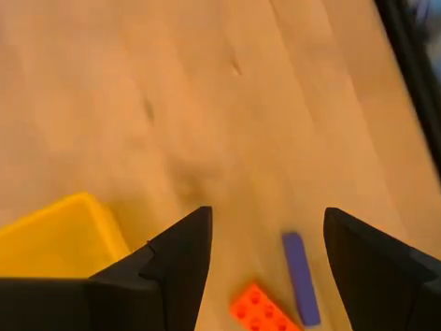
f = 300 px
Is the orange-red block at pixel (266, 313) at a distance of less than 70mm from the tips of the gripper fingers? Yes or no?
No.
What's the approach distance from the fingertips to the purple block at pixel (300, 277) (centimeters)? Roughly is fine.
11
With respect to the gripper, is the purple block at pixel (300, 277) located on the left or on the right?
right
